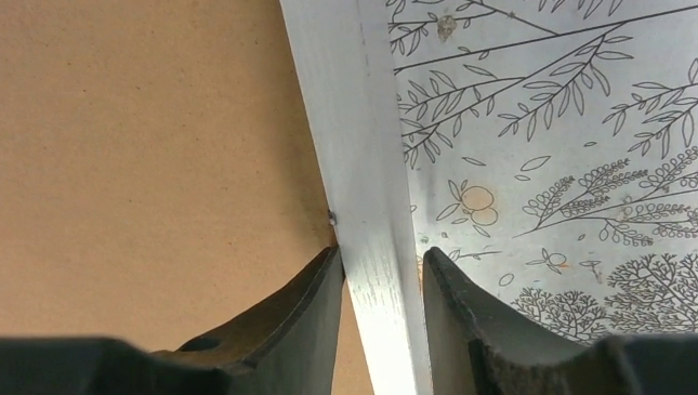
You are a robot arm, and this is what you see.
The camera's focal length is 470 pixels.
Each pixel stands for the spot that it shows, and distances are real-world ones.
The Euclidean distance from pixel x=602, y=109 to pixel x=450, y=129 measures 42mm.
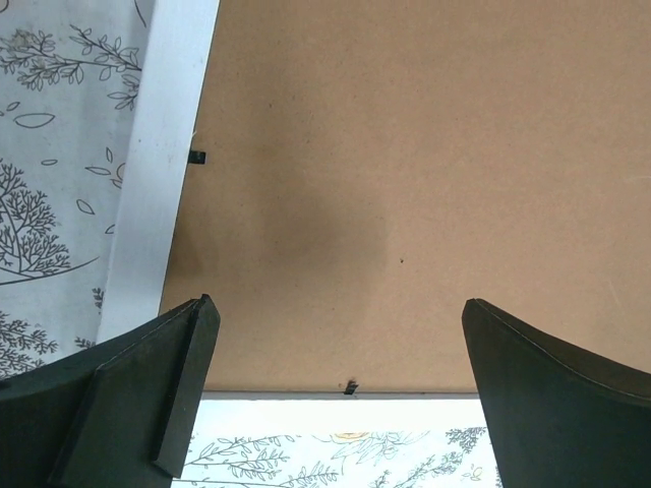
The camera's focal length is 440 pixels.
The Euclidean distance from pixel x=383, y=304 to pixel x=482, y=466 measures 165mm.
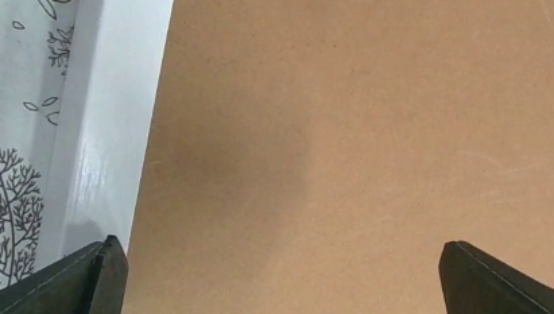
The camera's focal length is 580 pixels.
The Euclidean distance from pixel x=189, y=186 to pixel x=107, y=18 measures 53mm.
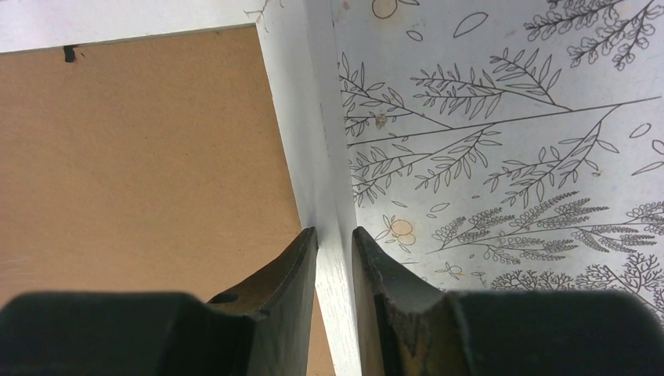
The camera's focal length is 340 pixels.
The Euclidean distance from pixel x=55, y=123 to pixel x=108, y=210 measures 52mm.
